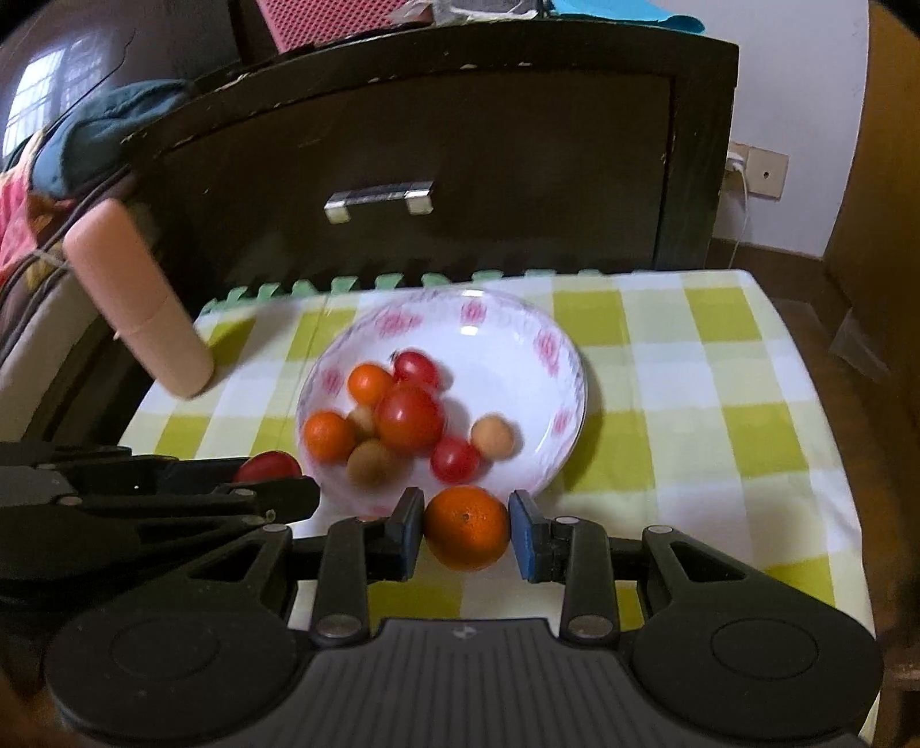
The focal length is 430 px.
<question>Is the orange @ [467, 526] supposed to come closer to the camera or go farther from the camera to get to the small red tomato @ [455, 458]?</question>
<answer>farther</answer>
<question>width of the small red tomato @ [455, 458] less than 0.5 inches?</question>
<answer>No</answer>
